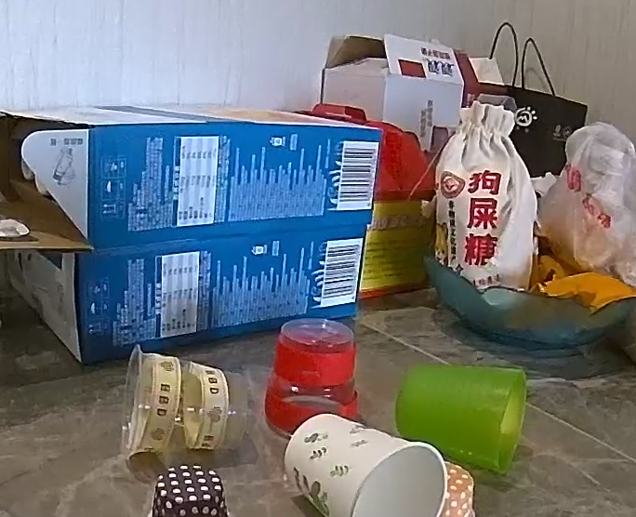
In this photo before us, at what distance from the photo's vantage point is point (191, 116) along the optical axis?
63.9 centimetres

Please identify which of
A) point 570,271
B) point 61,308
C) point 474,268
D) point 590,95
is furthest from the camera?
point 590,95

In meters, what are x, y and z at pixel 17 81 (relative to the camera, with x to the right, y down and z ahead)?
(-0.325, -0.211, 0.710)

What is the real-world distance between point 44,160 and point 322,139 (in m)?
0.266

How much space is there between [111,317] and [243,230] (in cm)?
14.3

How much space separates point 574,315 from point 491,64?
54.5 centimetres

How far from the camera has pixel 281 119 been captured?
0.698m

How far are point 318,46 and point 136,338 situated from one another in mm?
554

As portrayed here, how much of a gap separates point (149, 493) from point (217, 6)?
2.137ft

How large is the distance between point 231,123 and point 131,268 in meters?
0.151

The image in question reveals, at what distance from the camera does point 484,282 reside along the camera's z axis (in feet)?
2.183

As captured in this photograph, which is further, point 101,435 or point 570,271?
point 570,271

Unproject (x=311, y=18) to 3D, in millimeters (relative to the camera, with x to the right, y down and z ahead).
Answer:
(-5, -344, 948)

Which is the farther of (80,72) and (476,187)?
(80,72)

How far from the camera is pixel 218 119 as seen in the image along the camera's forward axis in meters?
0.617

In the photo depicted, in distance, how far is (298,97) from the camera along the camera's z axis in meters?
0.969

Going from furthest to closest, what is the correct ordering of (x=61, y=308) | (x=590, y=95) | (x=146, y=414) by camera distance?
1. (x=590, y=95)
2. (x=61, y=308)
3. (x=146, y=414)

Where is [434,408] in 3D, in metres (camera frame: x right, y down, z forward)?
(0.081, 0.101, 0.464)

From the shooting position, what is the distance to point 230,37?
34.47 inches

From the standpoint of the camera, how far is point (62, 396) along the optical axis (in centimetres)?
51.5

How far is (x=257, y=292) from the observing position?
0.662 meters

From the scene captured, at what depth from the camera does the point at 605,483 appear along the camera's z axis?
18.27 inches

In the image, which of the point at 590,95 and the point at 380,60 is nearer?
the point at 380,60
